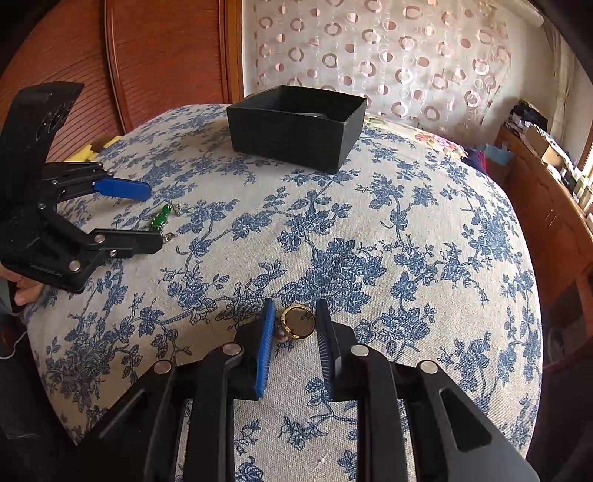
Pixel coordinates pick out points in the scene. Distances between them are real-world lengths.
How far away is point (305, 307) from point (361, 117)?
0.747ft

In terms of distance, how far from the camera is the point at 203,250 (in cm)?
15.5

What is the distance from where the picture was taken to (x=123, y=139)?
1.026ft

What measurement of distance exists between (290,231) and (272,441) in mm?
138

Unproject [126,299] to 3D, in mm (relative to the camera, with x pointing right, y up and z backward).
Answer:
(-119, -35, -127)

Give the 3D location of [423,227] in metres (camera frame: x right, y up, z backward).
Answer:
(0.111, 0.020, -0.175)

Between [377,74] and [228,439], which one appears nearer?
[228,439]

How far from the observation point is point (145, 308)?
125 millimetres

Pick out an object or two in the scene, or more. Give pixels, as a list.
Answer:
- gold ring (298,322)
- wooden headboard (166,63)

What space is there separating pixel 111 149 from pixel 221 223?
0.351 metres

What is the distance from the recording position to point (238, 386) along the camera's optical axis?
0.061 meters

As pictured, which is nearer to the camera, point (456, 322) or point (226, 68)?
point (456, 322)

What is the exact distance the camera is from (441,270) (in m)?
0.148

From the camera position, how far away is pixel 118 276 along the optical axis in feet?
0.452

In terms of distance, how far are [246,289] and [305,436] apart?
0.093 meters

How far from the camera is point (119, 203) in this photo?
19.1 cm

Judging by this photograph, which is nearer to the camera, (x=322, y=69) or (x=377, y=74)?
(x=377, y=74)

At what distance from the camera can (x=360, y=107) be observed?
21.1cm
